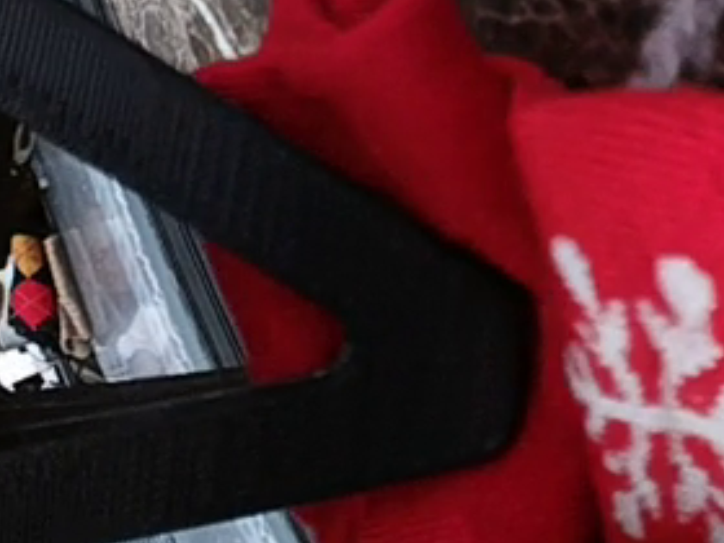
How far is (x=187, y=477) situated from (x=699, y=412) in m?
0.039

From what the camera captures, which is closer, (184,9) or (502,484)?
(502,484)

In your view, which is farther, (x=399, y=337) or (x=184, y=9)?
(x=184, y=9)

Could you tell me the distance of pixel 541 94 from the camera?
0.065 meters

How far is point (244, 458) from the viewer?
69mm

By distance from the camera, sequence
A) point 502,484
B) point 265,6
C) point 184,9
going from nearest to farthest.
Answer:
point 502,484, point 265,6, point 184,9

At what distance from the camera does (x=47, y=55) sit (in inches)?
2.48

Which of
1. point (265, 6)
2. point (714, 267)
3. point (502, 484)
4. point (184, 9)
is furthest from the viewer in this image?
point (184, 9)

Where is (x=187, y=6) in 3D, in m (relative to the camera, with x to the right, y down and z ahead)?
(-0.034, -0.050, 0.164)

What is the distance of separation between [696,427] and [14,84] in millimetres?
56

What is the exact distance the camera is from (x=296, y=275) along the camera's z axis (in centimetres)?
6.8

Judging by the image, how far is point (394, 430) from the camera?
7.1 cm

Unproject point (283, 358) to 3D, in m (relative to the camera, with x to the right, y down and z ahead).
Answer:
(-0.007, 0.007, 0.076)

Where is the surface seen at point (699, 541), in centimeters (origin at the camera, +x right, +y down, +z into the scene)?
(2.6, 2.2, 6.4)

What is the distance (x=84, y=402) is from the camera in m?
0.078

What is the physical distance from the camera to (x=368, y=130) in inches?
2.79

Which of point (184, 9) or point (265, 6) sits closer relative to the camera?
point (265, 6)

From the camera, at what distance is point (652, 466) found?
65mm

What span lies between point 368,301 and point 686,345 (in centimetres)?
2.5

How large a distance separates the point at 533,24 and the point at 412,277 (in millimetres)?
24

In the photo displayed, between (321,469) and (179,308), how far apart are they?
20.5 cm

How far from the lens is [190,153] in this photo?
6.6 centimetres
